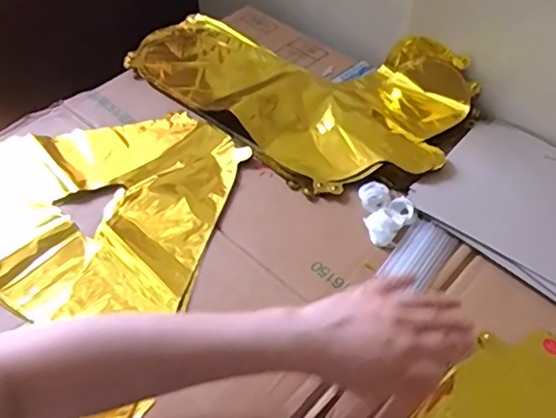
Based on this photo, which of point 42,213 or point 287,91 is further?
point 287,91

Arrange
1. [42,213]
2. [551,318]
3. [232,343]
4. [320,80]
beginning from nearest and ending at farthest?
[232,343] → [551,318] → [42,213] → [320,80]

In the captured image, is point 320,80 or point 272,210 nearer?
point 272,210

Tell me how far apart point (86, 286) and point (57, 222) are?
85 millimetres

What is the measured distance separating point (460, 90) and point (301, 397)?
402mm

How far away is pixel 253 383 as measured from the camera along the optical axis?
45.3 centimetres

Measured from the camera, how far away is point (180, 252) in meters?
0.54

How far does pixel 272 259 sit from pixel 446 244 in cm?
17.0

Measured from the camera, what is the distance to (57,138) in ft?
2.12

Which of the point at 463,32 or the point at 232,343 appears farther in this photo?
the point at 463,32

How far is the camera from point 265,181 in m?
0.60

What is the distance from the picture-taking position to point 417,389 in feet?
1.47

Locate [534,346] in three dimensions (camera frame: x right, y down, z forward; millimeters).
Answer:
(218, 117, 472)

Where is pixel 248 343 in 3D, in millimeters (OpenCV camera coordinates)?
(-21, 93, 386)

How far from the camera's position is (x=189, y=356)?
377mm

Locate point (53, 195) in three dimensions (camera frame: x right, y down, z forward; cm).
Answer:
(-23.3, -1.4, 57.7)

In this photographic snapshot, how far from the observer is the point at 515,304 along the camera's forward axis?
503 millimetres

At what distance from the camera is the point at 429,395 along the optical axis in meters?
0.44

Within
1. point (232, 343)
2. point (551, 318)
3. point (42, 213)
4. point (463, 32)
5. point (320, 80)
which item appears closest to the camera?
point (232, 343)

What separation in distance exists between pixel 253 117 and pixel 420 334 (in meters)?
0.32

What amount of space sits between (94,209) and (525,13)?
1.629 ft

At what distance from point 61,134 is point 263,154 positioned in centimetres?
24.0

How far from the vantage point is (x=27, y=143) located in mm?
632
